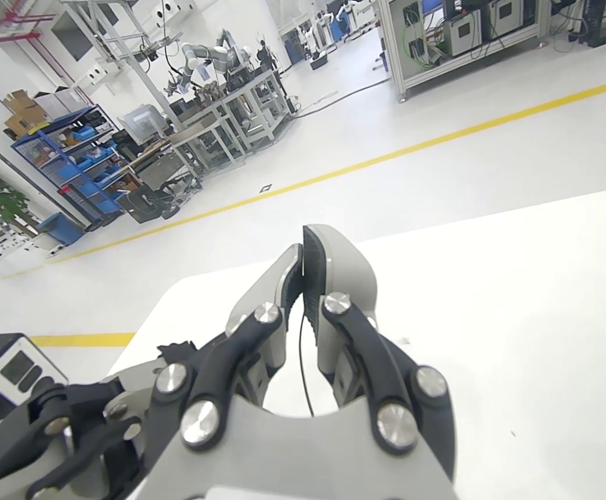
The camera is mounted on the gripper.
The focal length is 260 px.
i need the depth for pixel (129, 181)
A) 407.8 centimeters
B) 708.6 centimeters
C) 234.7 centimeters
A
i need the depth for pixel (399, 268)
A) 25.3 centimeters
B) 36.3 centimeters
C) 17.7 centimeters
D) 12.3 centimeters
B
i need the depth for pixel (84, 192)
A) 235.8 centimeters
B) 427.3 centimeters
B
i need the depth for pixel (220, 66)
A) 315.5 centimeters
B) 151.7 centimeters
A
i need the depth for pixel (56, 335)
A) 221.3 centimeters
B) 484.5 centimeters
A
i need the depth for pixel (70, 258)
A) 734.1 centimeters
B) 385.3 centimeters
B
